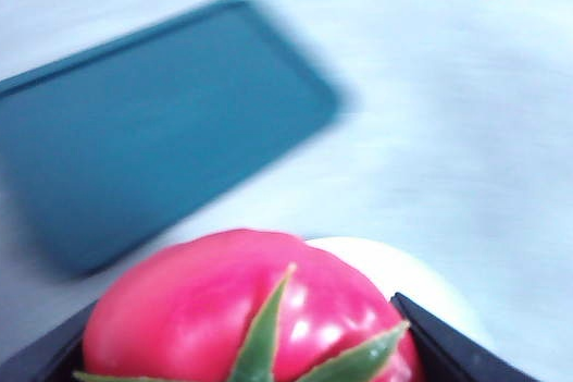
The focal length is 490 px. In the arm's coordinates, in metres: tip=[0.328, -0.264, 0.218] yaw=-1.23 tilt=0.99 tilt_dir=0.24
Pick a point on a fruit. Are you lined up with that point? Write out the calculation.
Fruit: at (256, 343)
Where the gripper would land, going straight down: (256, 309)
Error right in the picture: about -0.004 m
Error up in the picture: about -0.018 m
Picture right, in the arm's axes = (cos(yaw), sin(yaw)) = (cos(-1.23), sin(-1.23)) = (0.334, -0.942)
Picture up, in the arm's axes = (-sin(yaw), cos(yaw)) = (0.942, 0.334)
Move = error right * picture right + error up * picture up = -0.004 * (0.334, -0.942) + (-0.018) * (0.942, 0.334) = (-0.018, -0.002) m
New position = tip + move = (0.328, -0.264) + (-0.018, -0.002) = (0.310, -0.266) m
Length of the move = sqrt((-0.018)^2 + (-0.002)^2) = 0.018 m
Lined up (within 0.02 m)? 0.018 < 0.02, so yes
